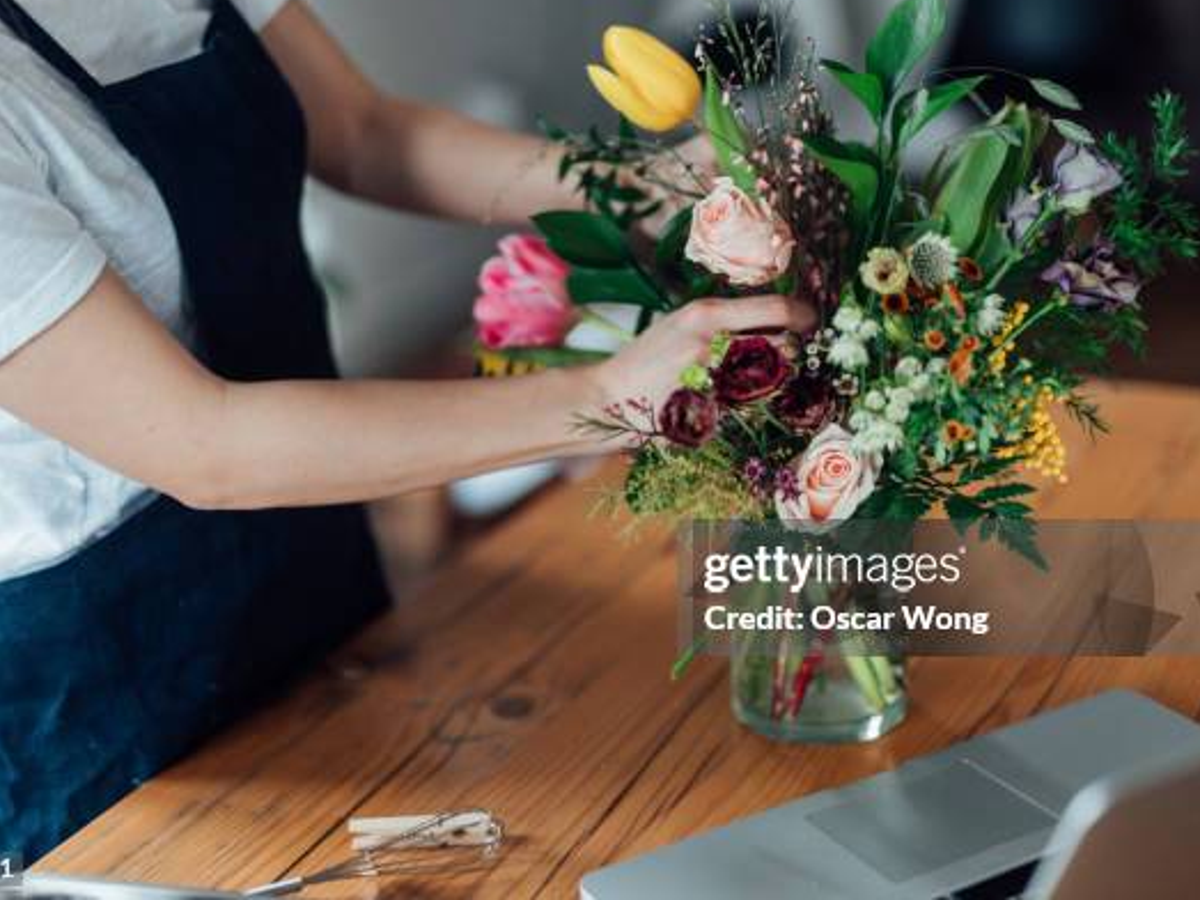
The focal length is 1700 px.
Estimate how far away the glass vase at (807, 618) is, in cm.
130.1
